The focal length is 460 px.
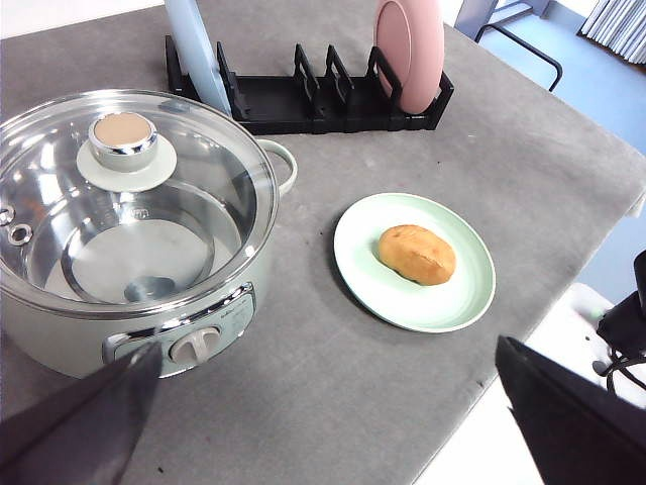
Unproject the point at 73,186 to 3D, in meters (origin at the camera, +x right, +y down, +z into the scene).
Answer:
(-0.251, -0.053, 0.441)

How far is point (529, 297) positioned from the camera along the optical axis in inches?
22.85

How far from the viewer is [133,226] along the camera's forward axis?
1.553ft

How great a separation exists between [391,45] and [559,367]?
25.89 inches

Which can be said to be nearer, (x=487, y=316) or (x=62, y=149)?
(x=62, y=149)

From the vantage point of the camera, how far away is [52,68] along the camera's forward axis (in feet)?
2.133

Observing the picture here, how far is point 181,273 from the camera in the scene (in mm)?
458

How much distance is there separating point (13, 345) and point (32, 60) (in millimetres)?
446

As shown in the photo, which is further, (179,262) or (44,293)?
(179,262)

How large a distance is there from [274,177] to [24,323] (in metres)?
0.223

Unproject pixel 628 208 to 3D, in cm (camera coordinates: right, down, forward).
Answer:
(47.0, -5.3, 74.1)

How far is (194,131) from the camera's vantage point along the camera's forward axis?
1.498ft

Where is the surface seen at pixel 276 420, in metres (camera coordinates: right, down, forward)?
(-0.055, 0.164, 0.422)

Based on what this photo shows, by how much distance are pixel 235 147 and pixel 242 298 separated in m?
0.161

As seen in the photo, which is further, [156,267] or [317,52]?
[317,52]

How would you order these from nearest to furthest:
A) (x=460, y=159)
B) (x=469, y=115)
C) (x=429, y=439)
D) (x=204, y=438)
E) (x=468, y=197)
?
(x=204, y=438)
(x=429, y=439)
(x=468, y=197)
(x=460, y=159)
(x=469, y=115)

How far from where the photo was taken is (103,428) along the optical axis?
0.087m

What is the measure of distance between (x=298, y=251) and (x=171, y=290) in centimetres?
15.9

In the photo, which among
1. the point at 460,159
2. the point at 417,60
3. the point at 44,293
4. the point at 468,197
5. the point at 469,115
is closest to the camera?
the point at 44,293

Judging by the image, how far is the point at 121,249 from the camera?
0.456 metres

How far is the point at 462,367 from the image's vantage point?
498 millimetres

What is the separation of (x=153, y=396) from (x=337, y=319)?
0.405 meters

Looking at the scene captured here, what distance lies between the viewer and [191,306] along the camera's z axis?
33.4 cm
